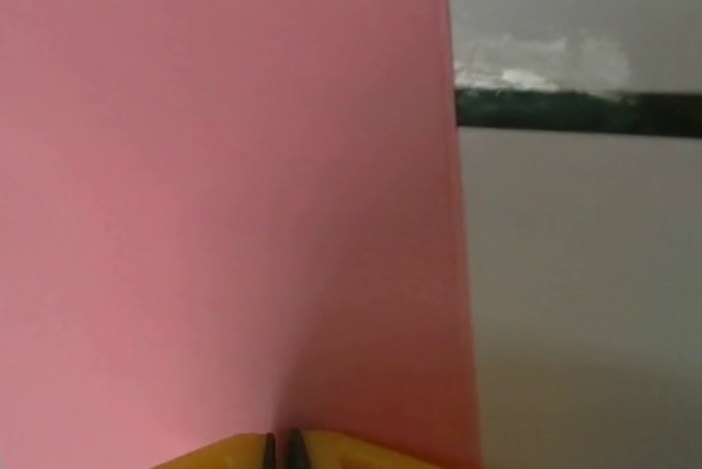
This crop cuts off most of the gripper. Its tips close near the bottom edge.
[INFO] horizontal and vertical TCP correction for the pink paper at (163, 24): left: 2 cm / up: 6 cm
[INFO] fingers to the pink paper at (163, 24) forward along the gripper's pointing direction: 2 cm
